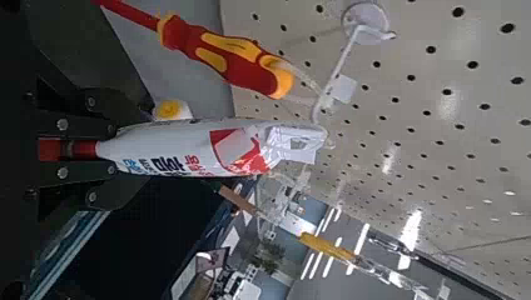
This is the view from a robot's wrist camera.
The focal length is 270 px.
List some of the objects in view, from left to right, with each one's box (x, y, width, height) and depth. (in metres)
1. red yellow screwdriver: [94, 0, 200, 100]; 0.169 m
2. yellow plastic object: [154, 100, 28, 19]; 0.322 m
3. yellow plastic object: [195, 48, 32, 24]; 0.177 m
4. yellow plastic object: [259, 55, 35, 45]; 0.170 m
5. yellow plastic object: [299, 232, 57, 30]; 0.447 m
6. white pegboard hook: [312, 2, 84, 147]; 0.198 m

